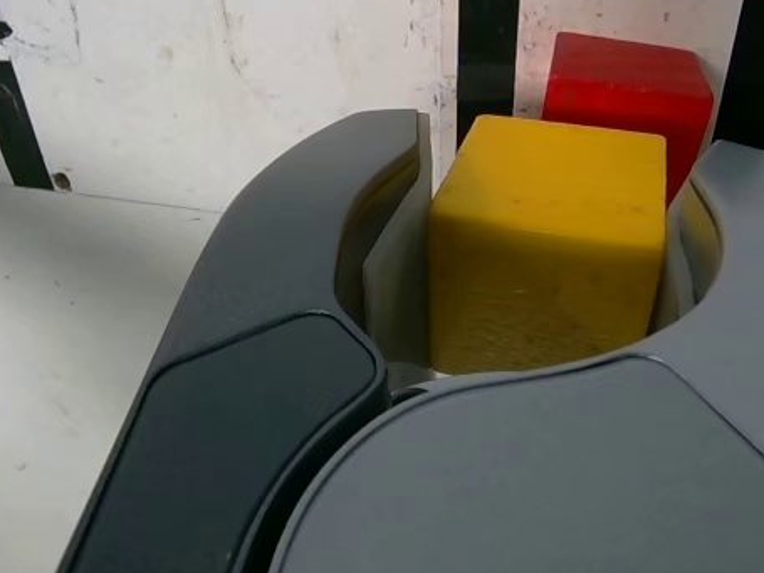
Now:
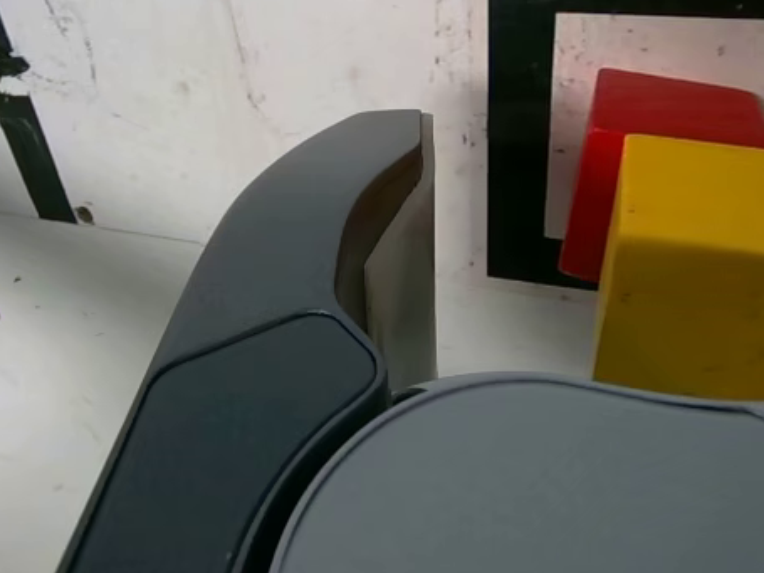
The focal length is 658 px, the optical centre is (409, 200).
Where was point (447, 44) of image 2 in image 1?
[421, 10]
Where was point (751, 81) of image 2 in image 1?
[692, 43]
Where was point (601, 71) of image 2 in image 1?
[560, 35]
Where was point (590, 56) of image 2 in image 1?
[551, 21]
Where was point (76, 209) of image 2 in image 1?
[53, 175]
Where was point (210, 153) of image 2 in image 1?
[192, 117]
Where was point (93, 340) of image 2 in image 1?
[64, 310]
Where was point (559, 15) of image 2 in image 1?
out of view
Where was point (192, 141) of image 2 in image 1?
[174, 105]
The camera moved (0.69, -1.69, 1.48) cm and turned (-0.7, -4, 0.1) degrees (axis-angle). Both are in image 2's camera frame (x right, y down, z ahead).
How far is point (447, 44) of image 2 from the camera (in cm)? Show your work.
Match in image 1: (421, 10)
Lens distortion: small
With the camera's turn undone = (421, 10) rotated by (0.7, 4, -0.1) degrees = (467, 0)
Shift in y = 0 - 44 = -44 px
Pixels from centre = 0 - 200 = -200 px
Depth = (focal length * move down - pixels from centre * move ahead) / shift = (658 * (-1.69) - (-200) * 1.48) / (-44) = (-1112.02 - (-296)) / (-44) = -816.02 / (-44) = 18.5 cm
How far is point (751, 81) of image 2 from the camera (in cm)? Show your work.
Match in image 1: (692, 43)
Lens distortion: small
With the camera's turn undone = (692, 43) rotated by (0.7, 4, -0.1) degrees = (749, 28)
Shift in y = 28 - 81 = -53 px
Pixels from centre = 28 - 200 = -172 px
Depth = (focal length * move down - pixels from centre * move ahead) / shift = (658 * (-1.69) - (-172) * 1.48) / (-53) = (-1112.02 - (-254.56)) / (-53) = -857.46 / (-53) = 16.2 cm
